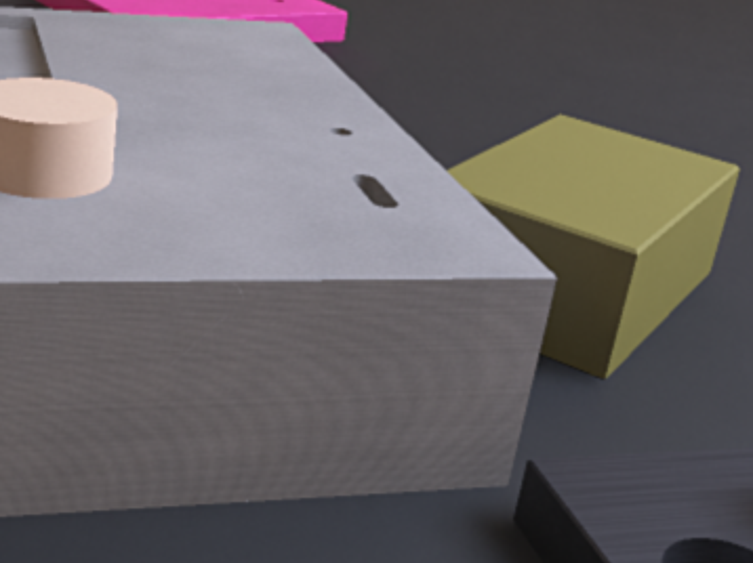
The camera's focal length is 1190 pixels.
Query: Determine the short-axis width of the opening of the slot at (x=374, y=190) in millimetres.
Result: Roughly 5 mm.
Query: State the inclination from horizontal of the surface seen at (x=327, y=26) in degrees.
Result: Roughly 90°.
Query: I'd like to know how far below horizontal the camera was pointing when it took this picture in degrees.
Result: Roughly 25°.
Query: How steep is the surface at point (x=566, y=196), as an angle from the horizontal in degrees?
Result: Roughly 0°.
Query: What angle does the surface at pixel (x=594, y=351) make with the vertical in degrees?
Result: Roughly 0°.
